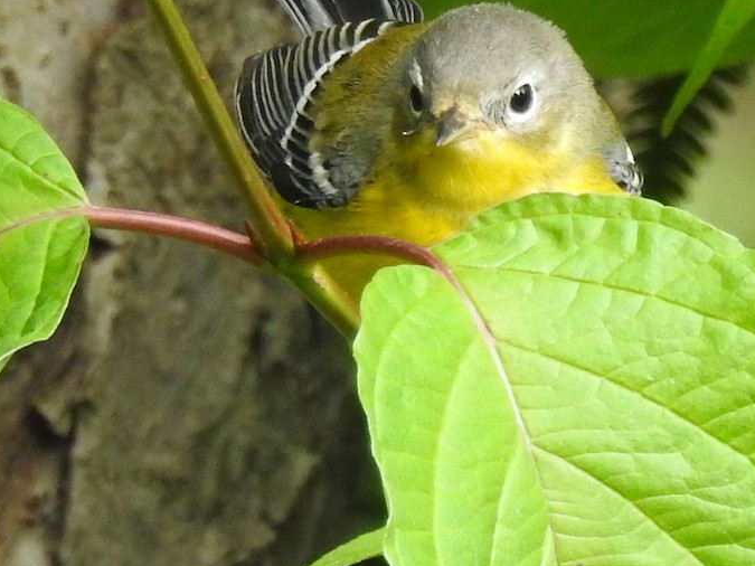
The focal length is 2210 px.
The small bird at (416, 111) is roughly 1.7 inches across.
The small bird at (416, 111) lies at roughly 9.6 inches from the camera.
